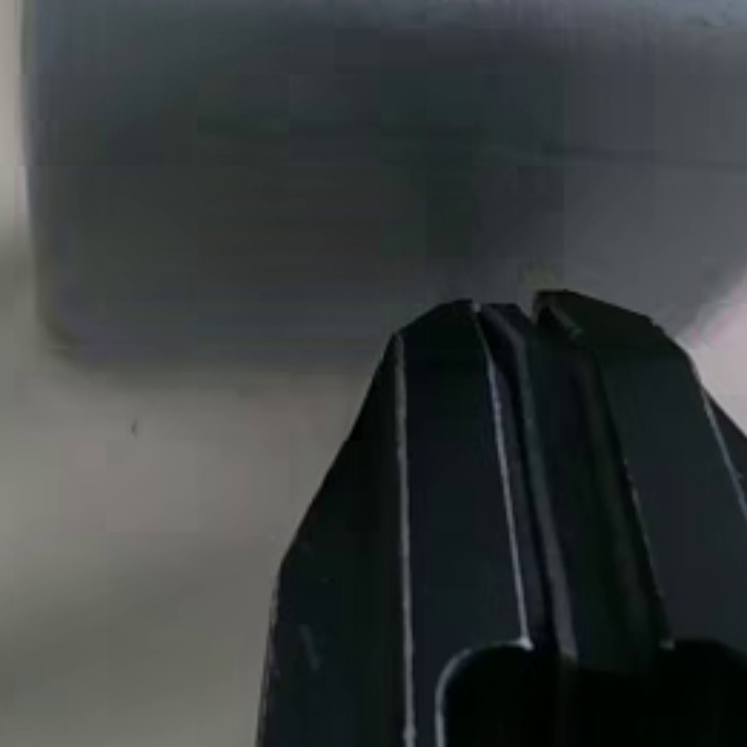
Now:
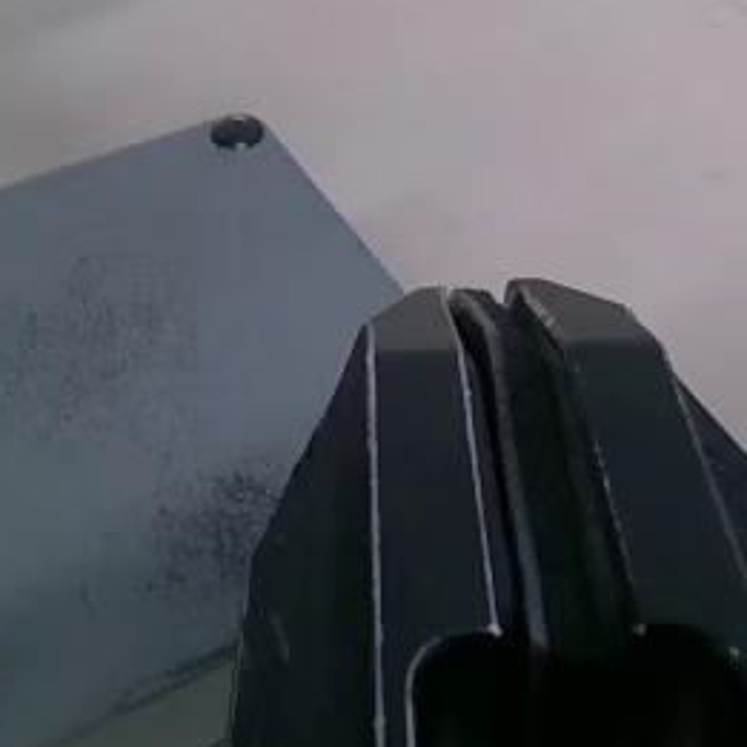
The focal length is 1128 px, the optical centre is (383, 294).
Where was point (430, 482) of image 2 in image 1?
on the gripper
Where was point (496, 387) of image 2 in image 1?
on the gripper
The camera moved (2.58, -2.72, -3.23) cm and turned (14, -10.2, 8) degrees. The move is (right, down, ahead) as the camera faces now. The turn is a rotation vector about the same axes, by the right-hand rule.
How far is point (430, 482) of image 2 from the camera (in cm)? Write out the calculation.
Match in image 1: it moves with the camera, so can't triangulate
Depth ≈ 6.6 cm
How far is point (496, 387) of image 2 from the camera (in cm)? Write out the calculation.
Match in image 1: it moves with the camera, so can't triangulate
Depth ≈ 7.7 cm
